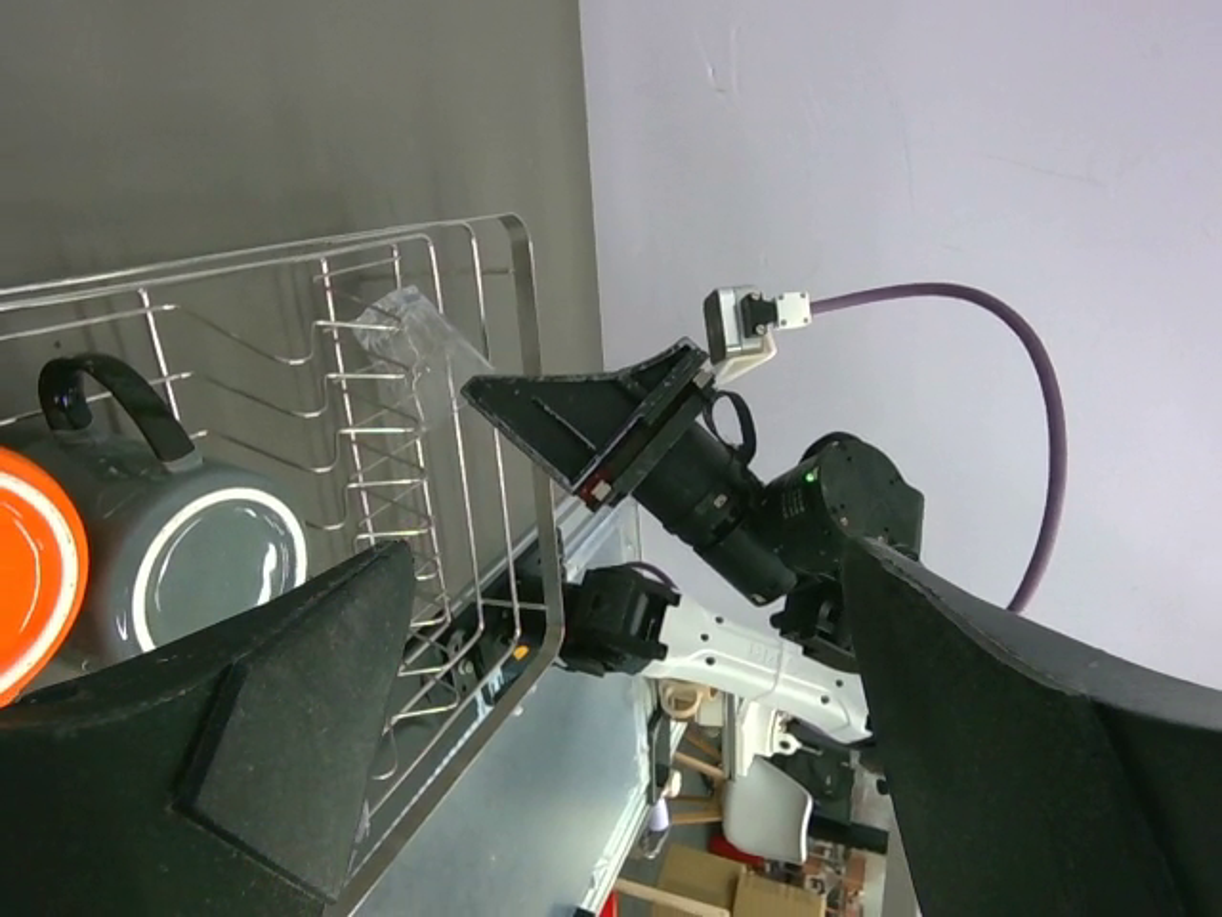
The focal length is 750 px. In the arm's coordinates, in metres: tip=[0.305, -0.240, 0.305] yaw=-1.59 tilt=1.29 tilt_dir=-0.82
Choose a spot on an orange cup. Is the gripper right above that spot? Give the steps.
Orange cup: at (44, 553)
Where the gripper would land: (66, 495)
Gap right in the image ≈ -0.009 m
Gap up in the image ≈ -0.015 m
Image right, in the arm's axes = (cos(yaw), sin(yaw)) = (cos(-1.59), sin(-1.59)) = (-0.019, -1.000)
Image up, in the arm's axes = (-sin(yaw), cos(yaw)) = (1.000, -0.019)
Move = gap right * image right + gap up * image up = -0.009 * (-0.019, -1.000) + (-0.015) * (1.000, -0.019) = (-0.015, 0.009) m
Target = tip + move = (0.305, -0.240) + (-0.015, 0.009) = (0.290, -0.231) m
Length of the move = sqrt((-0.015)^2 + 0.009^2) = 0.017 m
Lined up (within 0.02 m)? 0.017 < 0.02, so yes
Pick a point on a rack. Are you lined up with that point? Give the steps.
Rack: at (243, 339)
Where the gripper would land: (66, 495)
Gap right in the image ≈ 0.156 m
Gap up in the image ≈ 0.050 m
Image right, in the arm's axes = (cos(yaw), sin(yaw)) = (cos(-1.59), sin(-1.59)) = (-0.019, -1.000)
Image up, in the arm's axes = (-sin(yaw), cos(yaw)) = (1.000, -0.019)
Move = gap right * image right + gap up * image up = 0.156 * (-0.019, -1.000) + 0.050 * (1.000, -0.019) = (0.047, -0.157) m
Target = tip + move = (0.305, -0.240) + (0.047, -0.157) = (0.352, -0.397) m
Length of the move = sqrt(0.047^2 + (-0.157)^2) = 0.164 m
Lined up (within 0.02 m)? 0.164 >= 0.02, so no
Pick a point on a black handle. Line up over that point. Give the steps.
Black handle: at (62, 386)
Where the gripper would land: (66, 495)
Gap right in the image ≈ 0.039 m
Gap up in the image ≈ 0.030 m
Image right, in the arm's axes = (cos(yaw), sin(yaw)) = (cos(-1.59), sin(-1.59)) = (-0.019, -1.000)
Image up, in the arm's axes = (-sin(yaw), cos(yaw)) = (1.000, -0.019)
Move = gap right * image right + gap up * image up = 0.039 * (-0.019, -1.000) + 0.030 * (1.000, -0.019) = (0.029, -0.040) m
Target = tip + move = (0.305, -0.240) + (0.029, -0.040) = (0.334, -0.280) m
Length of the move = sqrt(0.029^2 + (-0.040)^2) = 0.049 m
Already lined up (within 0.02 m)? 0.049 >= 0.02, so no
